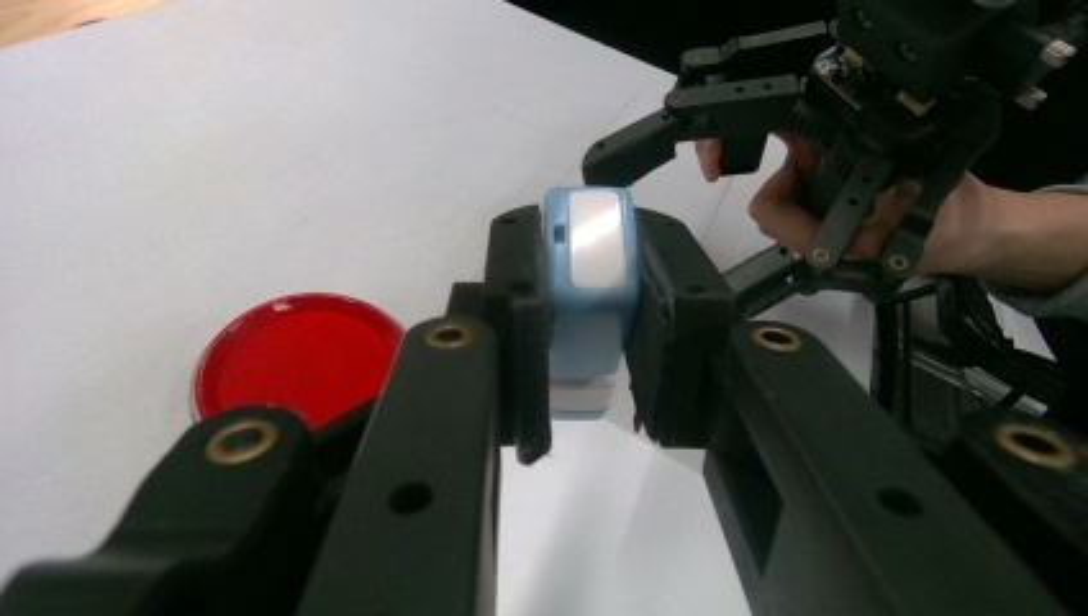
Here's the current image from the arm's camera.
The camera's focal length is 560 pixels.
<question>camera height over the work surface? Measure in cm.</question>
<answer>20.0</answer>
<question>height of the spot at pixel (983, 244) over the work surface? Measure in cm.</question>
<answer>8.2</answer>
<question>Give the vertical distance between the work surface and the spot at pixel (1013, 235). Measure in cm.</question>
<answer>8.6</answer>
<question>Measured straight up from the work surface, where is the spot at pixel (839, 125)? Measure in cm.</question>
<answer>11.5</answer>
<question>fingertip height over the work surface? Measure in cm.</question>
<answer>12.4</answer>
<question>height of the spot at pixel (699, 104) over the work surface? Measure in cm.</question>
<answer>10.6</answer>
